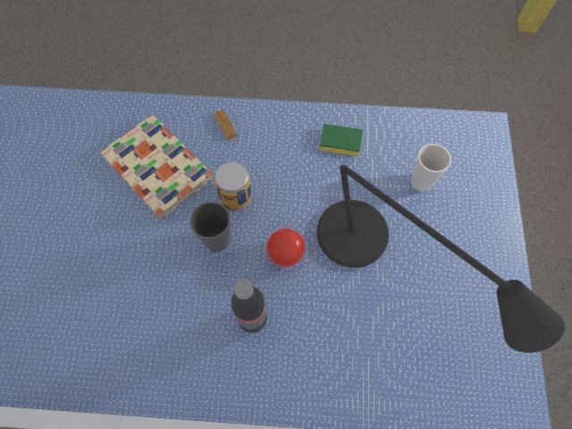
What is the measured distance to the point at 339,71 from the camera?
7.767ft

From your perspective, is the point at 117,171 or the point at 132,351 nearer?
the point at 132,351

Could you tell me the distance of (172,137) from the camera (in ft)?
3.752

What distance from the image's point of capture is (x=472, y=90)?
7.608ft

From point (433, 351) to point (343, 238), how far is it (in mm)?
290

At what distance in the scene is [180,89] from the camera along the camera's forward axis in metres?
2.322

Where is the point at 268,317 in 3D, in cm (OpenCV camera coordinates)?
(-3.6, 21.1, 99.5)

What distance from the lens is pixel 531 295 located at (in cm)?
72.3

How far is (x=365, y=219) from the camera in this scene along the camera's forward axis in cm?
106.4

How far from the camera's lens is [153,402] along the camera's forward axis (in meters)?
0.929

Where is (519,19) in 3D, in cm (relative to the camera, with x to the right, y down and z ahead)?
(118.6, -99.1, 246.6)

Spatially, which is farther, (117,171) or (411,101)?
(411,101)

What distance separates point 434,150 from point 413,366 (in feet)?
1.487

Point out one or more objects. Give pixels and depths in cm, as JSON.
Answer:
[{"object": "cup", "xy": [212, 225], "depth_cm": 105.4}]

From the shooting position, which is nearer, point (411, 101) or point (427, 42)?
point (411, 101)

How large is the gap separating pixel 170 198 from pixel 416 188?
55.6 cm

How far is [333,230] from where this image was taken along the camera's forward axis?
105.4 centimetres

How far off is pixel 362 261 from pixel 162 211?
0.447 meters
